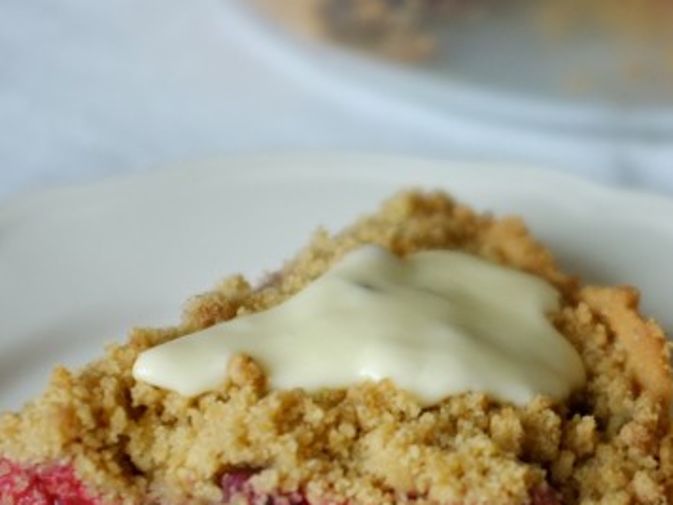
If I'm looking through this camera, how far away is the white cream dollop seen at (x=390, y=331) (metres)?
0.374 metres
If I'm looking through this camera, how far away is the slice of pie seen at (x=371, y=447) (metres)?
0.361 metres
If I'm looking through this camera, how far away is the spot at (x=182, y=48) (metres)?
0.527 metres
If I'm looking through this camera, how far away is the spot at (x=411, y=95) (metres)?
0.503 metres
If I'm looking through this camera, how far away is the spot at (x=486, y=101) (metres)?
0.493 metres
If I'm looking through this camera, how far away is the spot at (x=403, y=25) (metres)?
0.498 metres
